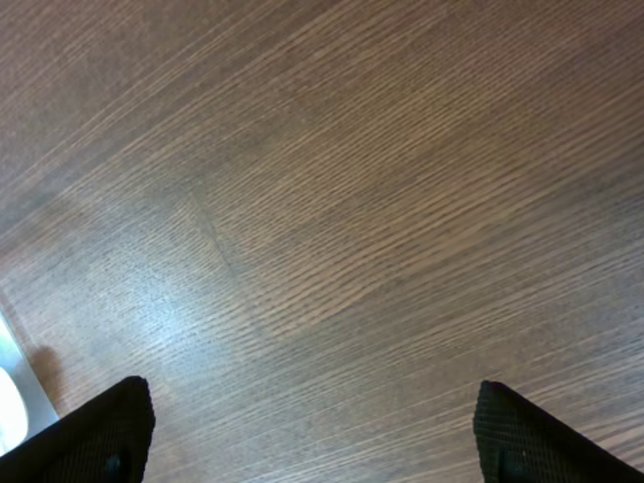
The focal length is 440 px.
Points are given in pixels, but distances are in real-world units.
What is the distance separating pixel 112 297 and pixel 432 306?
19.4cm

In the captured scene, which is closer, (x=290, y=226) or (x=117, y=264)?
(x=290, y=226)

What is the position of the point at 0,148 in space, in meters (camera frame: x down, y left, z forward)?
(-0.061, 0.209, 0.275)

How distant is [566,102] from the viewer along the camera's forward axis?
207 mm

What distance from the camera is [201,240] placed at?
9.97 inches

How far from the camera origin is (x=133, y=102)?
253mm

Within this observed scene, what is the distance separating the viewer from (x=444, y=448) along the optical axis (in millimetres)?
237

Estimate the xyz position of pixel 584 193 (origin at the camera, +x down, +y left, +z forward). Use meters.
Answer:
(-0.023, -0.126, 0.210)

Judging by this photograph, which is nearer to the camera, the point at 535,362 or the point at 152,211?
the point at 535,362

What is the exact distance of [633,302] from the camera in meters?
0.210

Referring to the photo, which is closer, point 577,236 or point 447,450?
point 577,236

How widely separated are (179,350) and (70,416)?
7.91 inches

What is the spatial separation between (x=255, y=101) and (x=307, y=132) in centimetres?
3.4

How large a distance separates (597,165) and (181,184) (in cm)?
21.7

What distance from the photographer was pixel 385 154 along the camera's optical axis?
22.7 centimetres

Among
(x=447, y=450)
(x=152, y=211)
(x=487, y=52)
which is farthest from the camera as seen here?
(x=152, y=211)

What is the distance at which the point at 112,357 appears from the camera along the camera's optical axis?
27.5 centimetres

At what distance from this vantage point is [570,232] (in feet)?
0.698

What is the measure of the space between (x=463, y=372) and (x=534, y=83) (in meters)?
0.148

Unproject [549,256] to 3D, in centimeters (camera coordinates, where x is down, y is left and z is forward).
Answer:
(0.8, -11.2, 21.6)

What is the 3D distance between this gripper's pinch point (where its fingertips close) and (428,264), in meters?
0.147

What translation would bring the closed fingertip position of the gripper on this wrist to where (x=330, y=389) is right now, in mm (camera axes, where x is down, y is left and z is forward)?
(49, -7, 152)

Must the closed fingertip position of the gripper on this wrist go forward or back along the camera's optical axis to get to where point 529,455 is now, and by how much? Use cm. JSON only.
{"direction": "back", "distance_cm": 2.2}

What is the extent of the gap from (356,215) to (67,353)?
0.211 metres

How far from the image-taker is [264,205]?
0.243 meters

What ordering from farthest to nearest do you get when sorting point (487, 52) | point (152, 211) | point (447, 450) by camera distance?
point (152, 211)
point (447, 450)
point (487, 52)

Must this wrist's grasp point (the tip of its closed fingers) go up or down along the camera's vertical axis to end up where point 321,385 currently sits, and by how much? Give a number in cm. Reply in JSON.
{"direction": "down", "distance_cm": 4.7}
